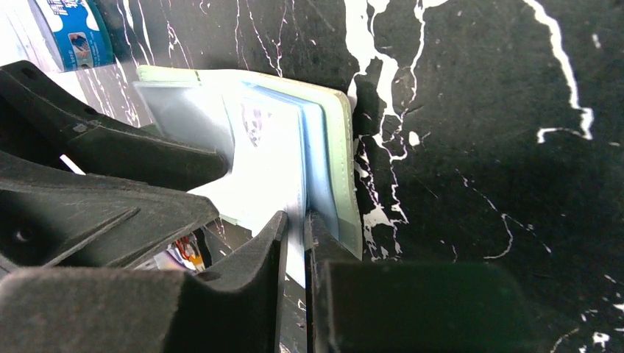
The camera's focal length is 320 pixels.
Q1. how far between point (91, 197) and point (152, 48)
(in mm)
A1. 140

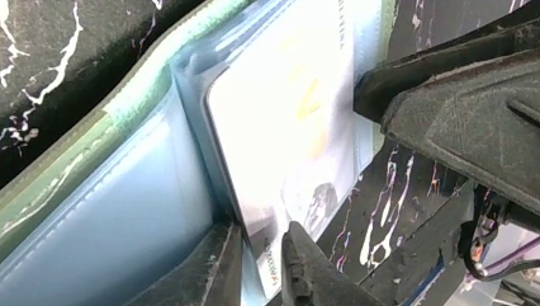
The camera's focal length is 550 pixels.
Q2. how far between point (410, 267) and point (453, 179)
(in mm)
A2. 61

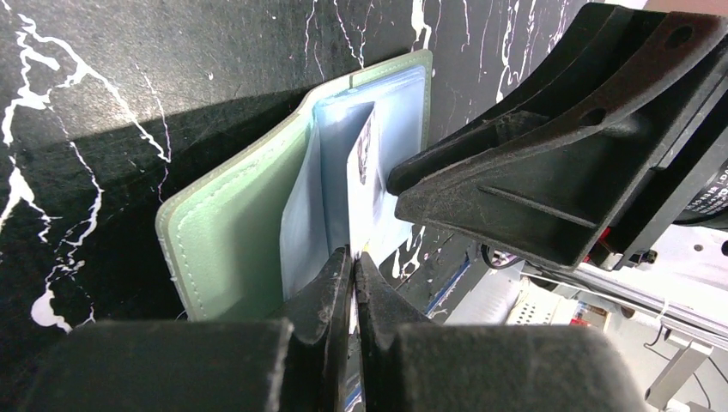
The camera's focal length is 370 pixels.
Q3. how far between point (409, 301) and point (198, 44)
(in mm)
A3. 251

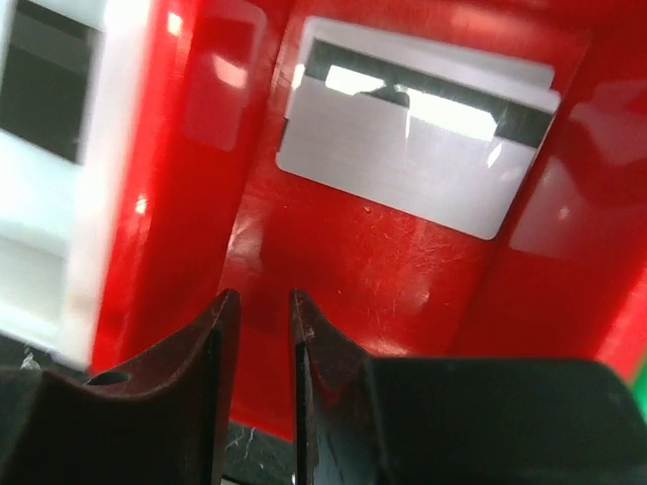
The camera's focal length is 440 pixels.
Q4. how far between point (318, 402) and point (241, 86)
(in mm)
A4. 98

